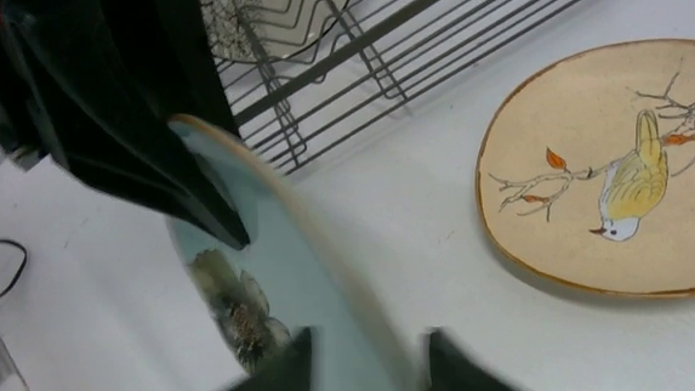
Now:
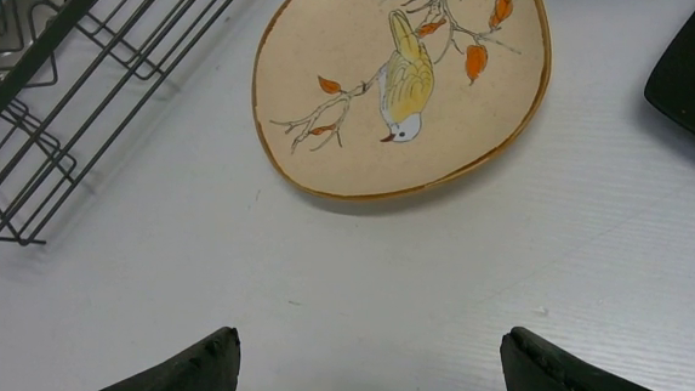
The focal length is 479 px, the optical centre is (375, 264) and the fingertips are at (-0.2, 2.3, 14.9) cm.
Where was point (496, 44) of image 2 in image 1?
out of view
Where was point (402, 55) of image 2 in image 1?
[639, 156]
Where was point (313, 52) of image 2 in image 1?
[550, 124]
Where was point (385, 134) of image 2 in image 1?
[596, 225]
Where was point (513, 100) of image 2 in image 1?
out of view
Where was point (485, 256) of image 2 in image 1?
[657, 383]
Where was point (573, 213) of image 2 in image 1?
out of view
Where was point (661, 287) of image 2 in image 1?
out of view
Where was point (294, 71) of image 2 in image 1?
[526, 135]
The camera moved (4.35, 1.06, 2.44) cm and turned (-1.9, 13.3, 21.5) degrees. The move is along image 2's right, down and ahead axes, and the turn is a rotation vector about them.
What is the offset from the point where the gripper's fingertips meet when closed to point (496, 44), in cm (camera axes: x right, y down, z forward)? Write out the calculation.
Match in image 1: out of view, so can't triangulate
Depth ≈ 29.7 cm
Right of the camera ≈ 7.6 cm
Down from the camera ≈ -13.8 cm
From the fingertips = (right, down, depth) − fingertips = (7.6, -13.8, 29.7) − (-0.2, 2.3, 14.9) = (7.8, -16.1, 14.8) cm
Between the fingers? no
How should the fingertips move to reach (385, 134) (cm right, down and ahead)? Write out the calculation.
Match in image 1: (596, 225)
Lens distortion: small
Without the rotation = (596, 225) rotated by (1.9, -13.3, -21.5) degrees = (446, 159)
Parallax in x = 446 − 385 = 61 px
Pixels from centre = 446 − 375 = 71 px
Depth = (focal length × move right − pixels from centre × move ahead) / parallax = (479 × 4.35 − 71 × 2.44) / 61 = (2083.65 − 173.24) / 61 = 1910.41 / 61 = 31.3 cm
Right of the camera = (x − centre x) × depth / focal length = (385 − 375) × 31.3 / 479 = 0.7 cm
Down from the camera = (y − centre y) × depth / focal length = (134 − 264) × 31.3 / 479 = -8.5 cm
From the fingertips = (right, down, depth) − fingertips = (0.7, -8.5, 31.3) − (-0.2, 2.3, 14.9) = (0.9, -10.8, 16.4) cm
Between the fingers? no
